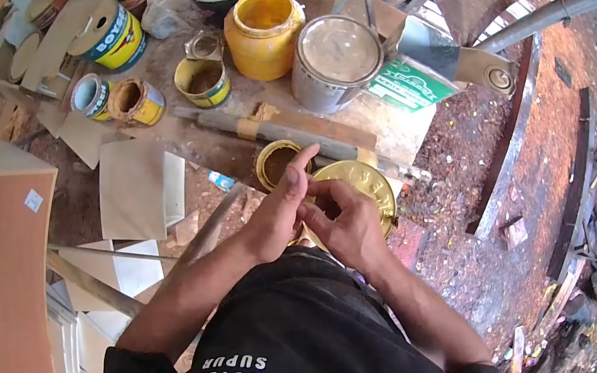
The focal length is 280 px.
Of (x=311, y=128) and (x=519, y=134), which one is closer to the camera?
(x=311, y=128)

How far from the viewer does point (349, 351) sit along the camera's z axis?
8.69 inches

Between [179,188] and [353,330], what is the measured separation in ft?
4.332

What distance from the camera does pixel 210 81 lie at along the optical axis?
0.639m

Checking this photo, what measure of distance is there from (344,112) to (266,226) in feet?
1.538

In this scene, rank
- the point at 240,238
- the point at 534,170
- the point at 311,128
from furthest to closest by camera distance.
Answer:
1. the point at 534,170
2. the point at 311,128
3. the point at 240,238

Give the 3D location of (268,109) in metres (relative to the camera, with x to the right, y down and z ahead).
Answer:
(-0.072, -0.184, 0.638)

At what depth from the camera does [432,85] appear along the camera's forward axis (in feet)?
1.579

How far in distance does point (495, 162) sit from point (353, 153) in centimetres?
168.1

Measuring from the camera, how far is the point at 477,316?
164.8cm

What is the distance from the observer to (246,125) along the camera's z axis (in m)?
0.592

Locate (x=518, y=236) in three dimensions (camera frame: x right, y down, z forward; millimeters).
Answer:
(1690, 307, 1587)

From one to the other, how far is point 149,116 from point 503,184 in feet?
6.786

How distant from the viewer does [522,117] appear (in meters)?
1.580

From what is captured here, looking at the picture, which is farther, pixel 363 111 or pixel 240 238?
pixel 363 111

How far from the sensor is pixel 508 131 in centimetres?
162.6

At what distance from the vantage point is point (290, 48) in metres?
0.496

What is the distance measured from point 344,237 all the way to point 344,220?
0.070 feet

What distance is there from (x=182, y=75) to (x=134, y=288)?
101.0 cm

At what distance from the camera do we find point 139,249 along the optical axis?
1.171 m

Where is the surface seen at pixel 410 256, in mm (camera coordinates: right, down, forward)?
(665, 401, 1493)

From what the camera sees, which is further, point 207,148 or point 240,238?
point 207,148

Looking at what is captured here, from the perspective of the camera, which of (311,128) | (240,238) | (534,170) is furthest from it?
(534,170)
